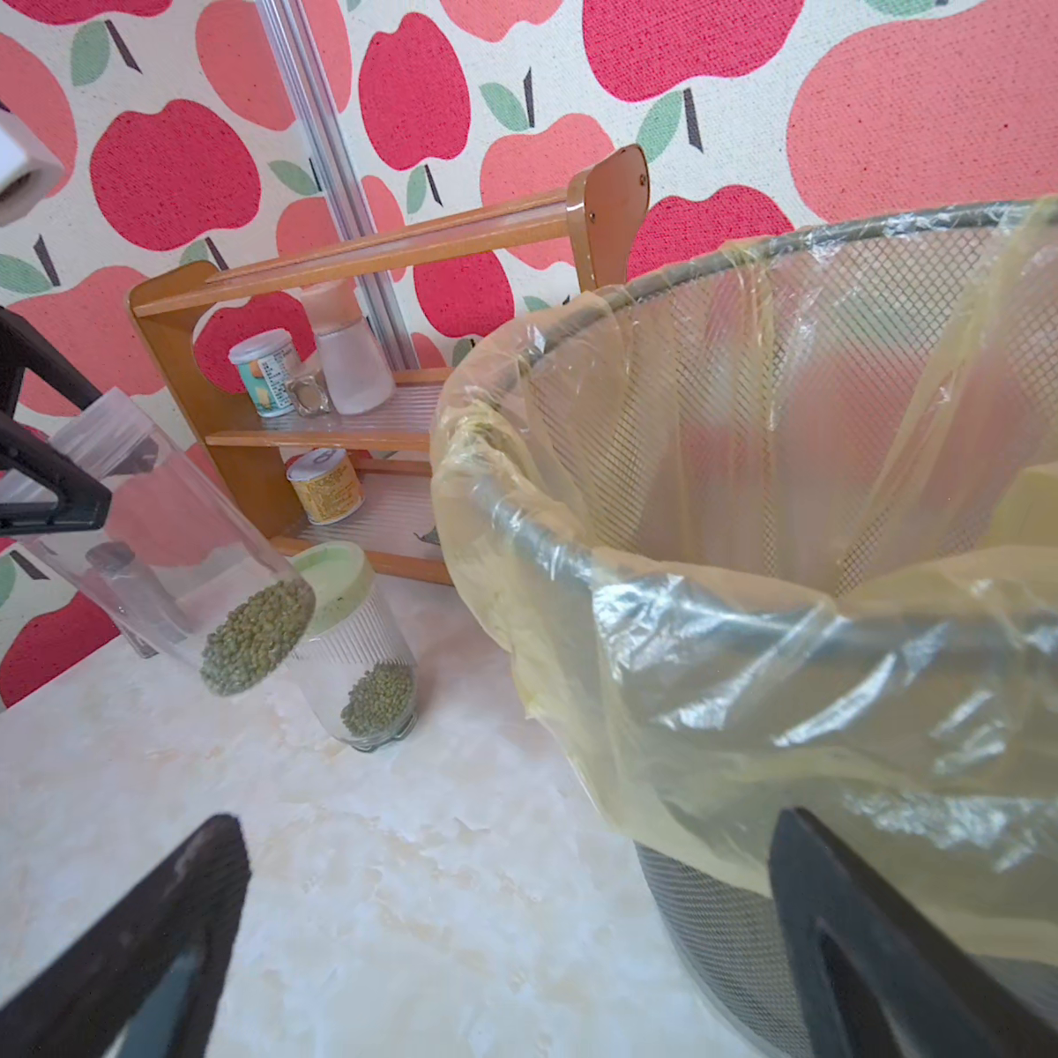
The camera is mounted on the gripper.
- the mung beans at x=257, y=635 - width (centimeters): 3.1
